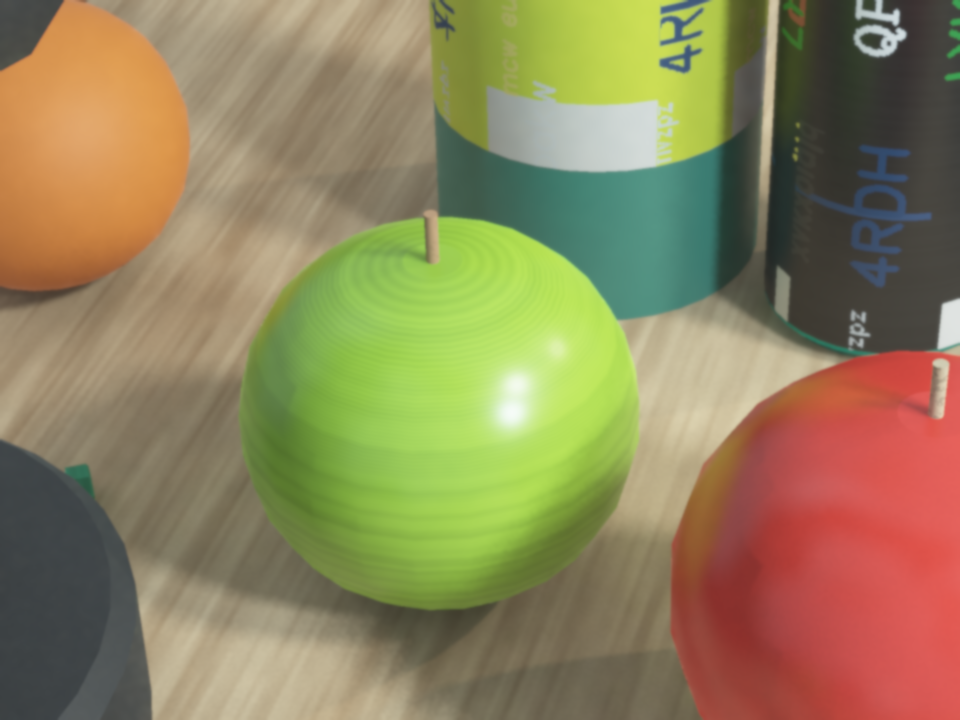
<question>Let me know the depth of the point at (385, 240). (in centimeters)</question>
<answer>Approximately 44.7 cm</answer>
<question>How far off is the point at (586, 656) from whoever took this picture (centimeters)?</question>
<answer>Approximately 45.6 cm</answer>
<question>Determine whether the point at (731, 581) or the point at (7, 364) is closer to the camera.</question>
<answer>The point at (731, 581)</answer>
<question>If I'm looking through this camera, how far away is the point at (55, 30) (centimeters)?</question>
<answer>Approximately 52.9 cm</answer>
